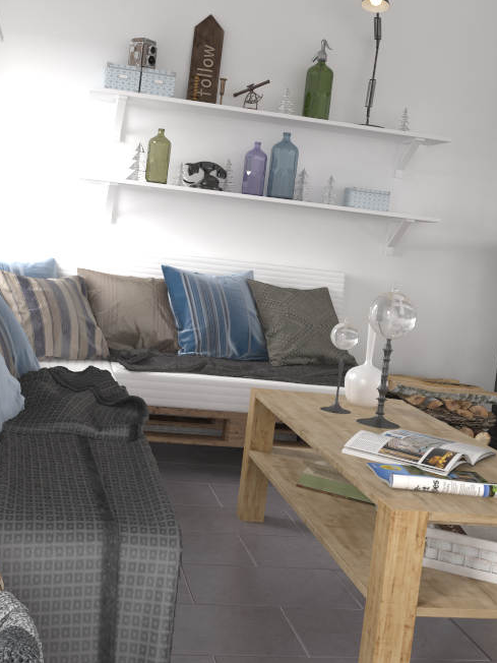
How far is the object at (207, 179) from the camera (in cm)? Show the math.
Endpoints: (187, 175), (226, 175)
True size ≈ 19.2 cm
Size in pixels = 226 - 187 = 39 px
Focal length ≈ 900 px
Depth = focal length × true size / size in pixels = 900 × 19.2 / 39 = 443.1 cm
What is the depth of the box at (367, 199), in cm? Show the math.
Endpoints: (344, 196), (389, 202)
True size ≈ 23.3 cm
Size in pixels = √((389 - 344)² + (202 - 196)²) = 45 px
Depth = focal length × true size / size in pixels = 900 × 23.3 / 45 = 466.0 cm
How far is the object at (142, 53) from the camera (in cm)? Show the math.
Endpoints: (142, 37), (142, 67)
True size ≈ 14.8 cm
Size in pixels = 67 - 37 = 30 px
Depth = focal length × true size / size in pixels = 900 × 14.8 / 30 = 444.0 cm
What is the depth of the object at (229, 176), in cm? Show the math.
Endpoints: (229, 158), (229, 192)
True size ≈ 16.9 cm
Size in pixels = 192 - 158 = 34 px
Depth = focal length × true size / size in pixels = 900 × 16.9 / 34 = 447.4 cm
